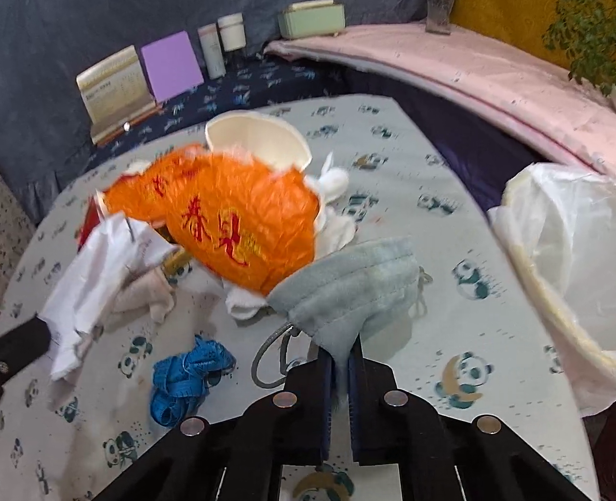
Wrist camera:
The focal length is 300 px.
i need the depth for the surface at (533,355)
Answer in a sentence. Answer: The depth of the surface at (533,355) is 13.9 cm.
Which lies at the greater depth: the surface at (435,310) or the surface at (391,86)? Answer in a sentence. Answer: Comparing the surface at (435,310) with the surface at (391,86), the object at greater depth is the surface at (391,86).
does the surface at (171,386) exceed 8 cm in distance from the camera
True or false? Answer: True
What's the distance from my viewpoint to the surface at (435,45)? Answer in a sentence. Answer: The camera depth at the surface at (435,45) is 61.4 cm.
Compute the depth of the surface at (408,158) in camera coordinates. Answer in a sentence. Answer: The surface at (408,158) sits 29.7 cm from the camera.
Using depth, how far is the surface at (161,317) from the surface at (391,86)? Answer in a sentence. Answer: The straight-line distance between the surface at (161,317) and the surface at (391,86) is 71.1 cm.
